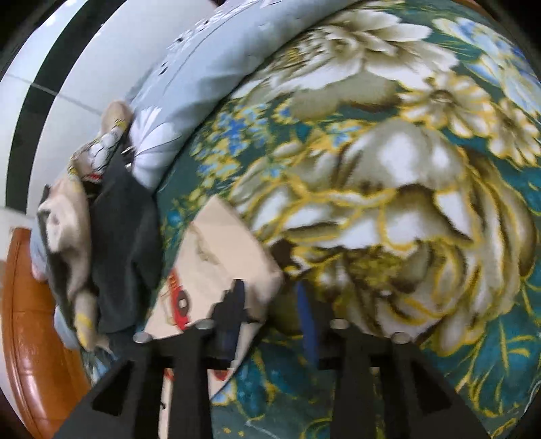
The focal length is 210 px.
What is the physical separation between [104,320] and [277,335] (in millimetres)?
297

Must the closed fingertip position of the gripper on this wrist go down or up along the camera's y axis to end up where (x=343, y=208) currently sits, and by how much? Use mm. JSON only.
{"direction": "up", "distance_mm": 52}

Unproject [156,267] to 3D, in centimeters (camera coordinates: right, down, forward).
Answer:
(-13.7, 4.3, 22.1)

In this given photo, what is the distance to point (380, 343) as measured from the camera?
0.215 feet

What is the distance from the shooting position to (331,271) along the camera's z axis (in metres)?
0.124

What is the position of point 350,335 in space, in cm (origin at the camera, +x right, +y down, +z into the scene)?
(3.1, 4.0, 6.8)

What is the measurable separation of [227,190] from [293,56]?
191 mm

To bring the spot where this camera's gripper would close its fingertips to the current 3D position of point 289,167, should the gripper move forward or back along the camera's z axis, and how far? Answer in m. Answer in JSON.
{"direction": "forward", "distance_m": 0.028}

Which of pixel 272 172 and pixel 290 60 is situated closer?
pixel 272 172

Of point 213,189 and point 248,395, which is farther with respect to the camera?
point 213,189

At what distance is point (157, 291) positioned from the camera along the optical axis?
0.228m

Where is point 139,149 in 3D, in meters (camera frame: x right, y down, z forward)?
(-0.196, -0.124, 0.250)

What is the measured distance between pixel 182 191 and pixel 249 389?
0.222 meters

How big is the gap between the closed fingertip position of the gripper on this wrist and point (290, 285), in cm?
1.5

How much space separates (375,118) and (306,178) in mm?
74

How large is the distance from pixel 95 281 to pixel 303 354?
1.010ft

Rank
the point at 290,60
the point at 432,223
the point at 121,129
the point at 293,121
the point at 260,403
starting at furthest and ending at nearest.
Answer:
the point at 121,129 → the point at 290,60 → the point at 293,121 → the point at 260,403 → the point at 432,223

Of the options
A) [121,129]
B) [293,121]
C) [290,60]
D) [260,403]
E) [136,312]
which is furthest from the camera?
[121,129]

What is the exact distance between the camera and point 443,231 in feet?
0.297

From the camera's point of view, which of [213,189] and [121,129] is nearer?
[213,189]

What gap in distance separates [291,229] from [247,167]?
0.250 feet

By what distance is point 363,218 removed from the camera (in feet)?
0.394

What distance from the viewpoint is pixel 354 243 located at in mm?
120

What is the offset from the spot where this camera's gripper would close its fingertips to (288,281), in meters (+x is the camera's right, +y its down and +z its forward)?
(0.012, -0.003, 0.009)

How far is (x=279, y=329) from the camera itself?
5.28 inches

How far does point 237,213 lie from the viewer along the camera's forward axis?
0.176 m

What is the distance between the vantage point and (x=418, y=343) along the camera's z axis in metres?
0.085
